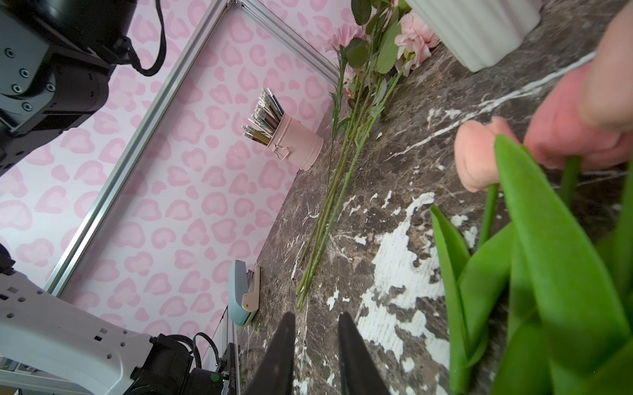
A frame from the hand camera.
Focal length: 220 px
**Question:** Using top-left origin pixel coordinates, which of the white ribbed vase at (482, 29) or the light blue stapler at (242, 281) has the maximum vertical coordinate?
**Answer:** The light blue stapler.

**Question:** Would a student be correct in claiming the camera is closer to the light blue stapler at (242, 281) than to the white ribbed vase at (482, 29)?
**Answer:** No.

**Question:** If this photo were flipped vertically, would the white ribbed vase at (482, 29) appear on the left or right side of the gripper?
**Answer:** Right.

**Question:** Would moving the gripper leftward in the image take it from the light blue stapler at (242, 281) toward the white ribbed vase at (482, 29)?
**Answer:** No.

